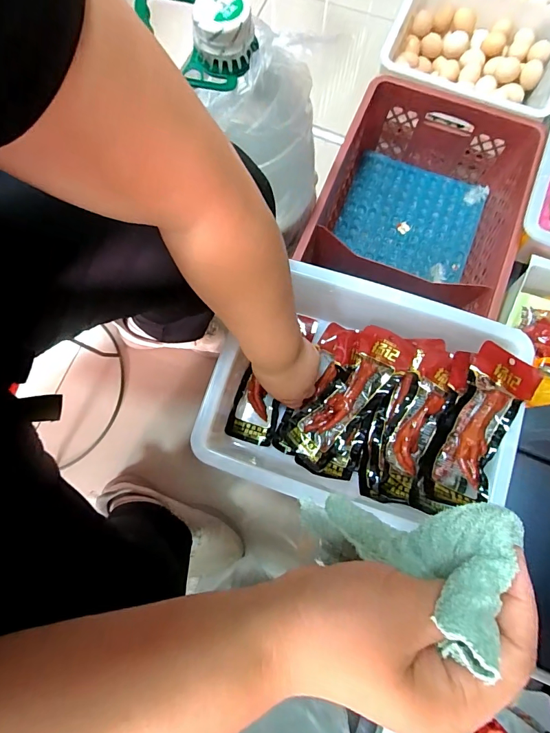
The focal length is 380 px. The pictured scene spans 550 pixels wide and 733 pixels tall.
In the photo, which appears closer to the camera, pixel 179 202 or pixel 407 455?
pixel 179 202

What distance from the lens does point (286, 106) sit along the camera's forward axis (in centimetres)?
44.7

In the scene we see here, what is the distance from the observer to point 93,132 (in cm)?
17.3

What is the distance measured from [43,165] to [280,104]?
0.357 meters

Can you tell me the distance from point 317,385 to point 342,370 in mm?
41

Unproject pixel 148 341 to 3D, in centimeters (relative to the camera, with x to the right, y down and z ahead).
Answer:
(-23.6, -4.8, 70.2)

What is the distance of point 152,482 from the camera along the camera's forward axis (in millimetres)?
729

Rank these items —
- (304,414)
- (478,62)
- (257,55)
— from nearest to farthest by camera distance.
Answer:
1. (257,55)
2. (304,414)
3. (478,62)

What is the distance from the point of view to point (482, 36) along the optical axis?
0.826 metres

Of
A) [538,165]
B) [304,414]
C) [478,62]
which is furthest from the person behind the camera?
[478,62]

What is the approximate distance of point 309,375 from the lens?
0.466 meters

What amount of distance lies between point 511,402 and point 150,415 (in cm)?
62.0

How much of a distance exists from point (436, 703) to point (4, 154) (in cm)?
30.3

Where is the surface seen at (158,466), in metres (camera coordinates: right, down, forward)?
(-0.227, 0.195, 0.742)

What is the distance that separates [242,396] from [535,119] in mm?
711

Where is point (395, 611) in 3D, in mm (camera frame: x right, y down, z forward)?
(52, 107, 170)

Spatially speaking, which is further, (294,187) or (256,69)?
(294,187)

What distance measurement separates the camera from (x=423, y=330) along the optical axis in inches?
20.69

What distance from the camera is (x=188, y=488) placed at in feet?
2.414

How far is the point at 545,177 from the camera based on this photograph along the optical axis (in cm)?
60.0

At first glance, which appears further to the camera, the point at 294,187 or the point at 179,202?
the point at 294,187

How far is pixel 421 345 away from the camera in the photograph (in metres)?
0.521

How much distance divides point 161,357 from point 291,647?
0.674 metres
